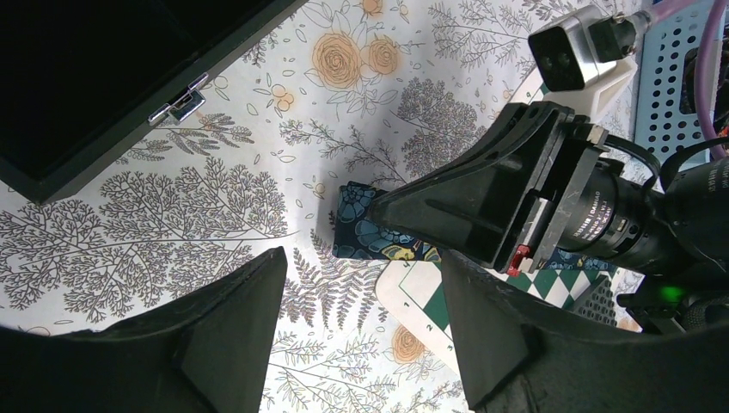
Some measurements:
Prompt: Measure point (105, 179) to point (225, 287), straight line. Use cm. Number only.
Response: 15.0

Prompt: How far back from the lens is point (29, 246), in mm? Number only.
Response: 187

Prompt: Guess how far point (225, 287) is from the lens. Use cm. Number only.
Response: 10.0

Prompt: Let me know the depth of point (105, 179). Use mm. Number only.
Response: 201

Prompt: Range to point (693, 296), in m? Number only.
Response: 0.226

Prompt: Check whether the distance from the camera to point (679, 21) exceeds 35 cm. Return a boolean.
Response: True

